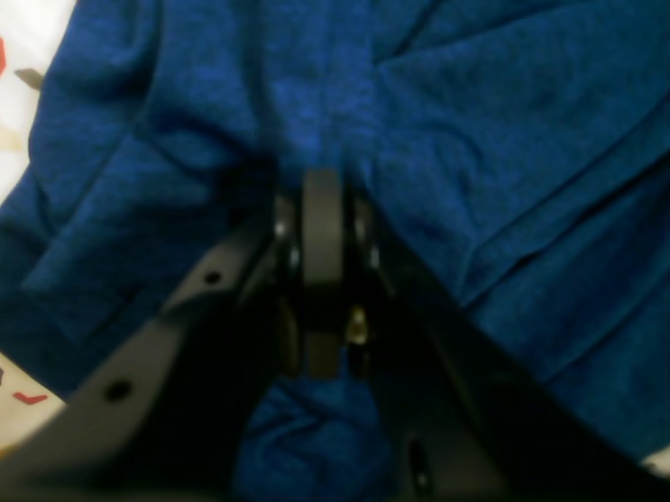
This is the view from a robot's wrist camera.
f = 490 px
Work out how far the spot at (x=405, y=122) is from the camera's viewpoint.
Options: 97.3 cm | 50.6 cm | 13.7 cm | 26.3 cm
Answer:
13.7 cm
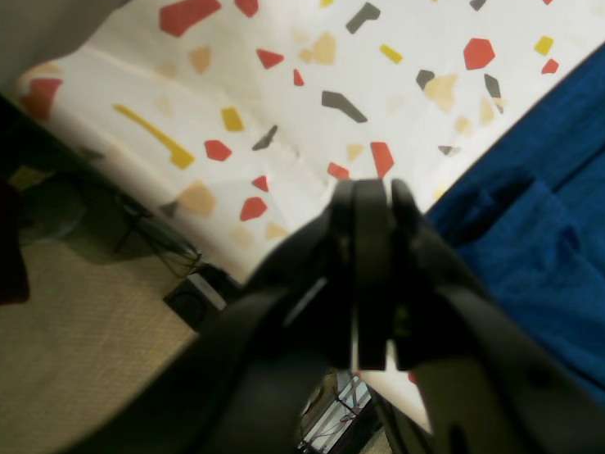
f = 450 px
Work out how far the spot at (x=110, y=452) is from the camera's viewpoint.
Options: 5.5 cm | 2.6 cm
Answer:
5.5 cm
